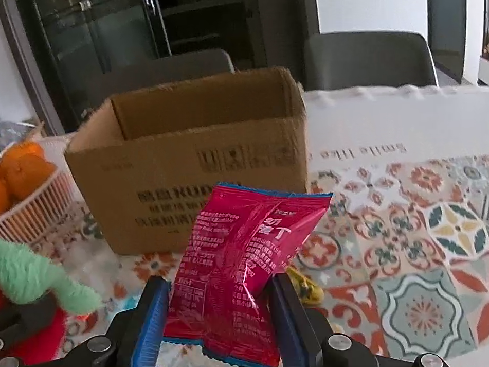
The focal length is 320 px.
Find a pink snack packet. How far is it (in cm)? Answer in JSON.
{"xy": [245, 238], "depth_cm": 11.2}
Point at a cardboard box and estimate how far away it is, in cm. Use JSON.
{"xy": [148, 159], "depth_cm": 27.7}
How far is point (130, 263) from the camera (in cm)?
36.6
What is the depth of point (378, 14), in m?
1.16
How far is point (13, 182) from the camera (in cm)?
38.6
